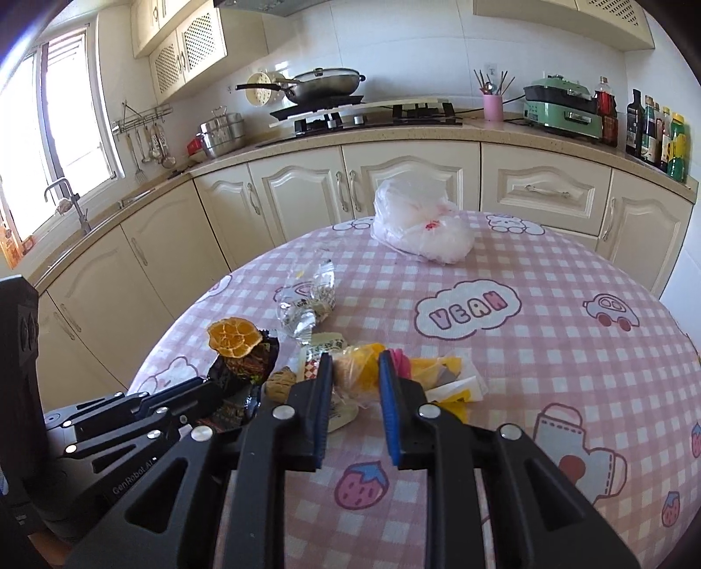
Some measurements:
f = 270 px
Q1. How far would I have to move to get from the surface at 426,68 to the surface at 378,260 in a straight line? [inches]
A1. 45.2 inches

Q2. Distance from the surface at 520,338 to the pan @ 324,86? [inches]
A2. 41.6 inches

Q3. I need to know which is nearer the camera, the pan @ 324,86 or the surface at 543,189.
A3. the surface at 543,189

